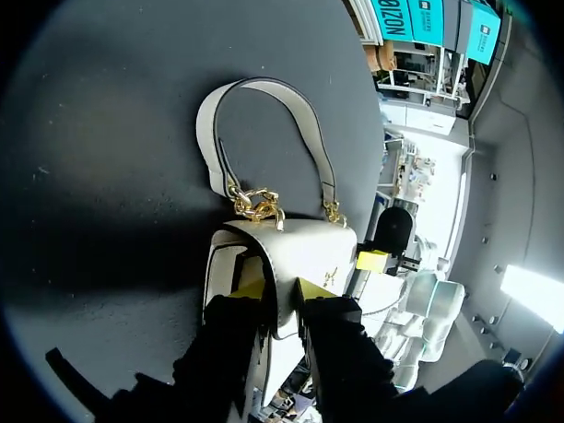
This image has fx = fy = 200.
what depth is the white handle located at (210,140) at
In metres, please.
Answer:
From the viewpoint of this photo, the white handle located at (210,140) is 0.082m away.
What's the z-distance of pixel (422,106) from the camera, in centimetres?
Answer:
Pixel (422,106) lies at roughly 293.2cm from the camera.
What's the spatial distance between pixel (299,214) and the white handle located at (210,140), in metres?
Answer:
Going straight from pixel (299,214) to the white handle located at (210,140) covers 0.128m.
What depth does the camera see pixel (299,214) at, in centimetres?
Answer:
From the lens, pixel (299,214) is about 19.5cm away.
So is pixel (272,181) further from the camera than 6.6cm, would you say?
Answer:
Yep.
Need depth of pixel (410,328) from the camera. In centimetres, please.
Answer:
Pixel (410,328) appears at a camera distance of 92.4cm.
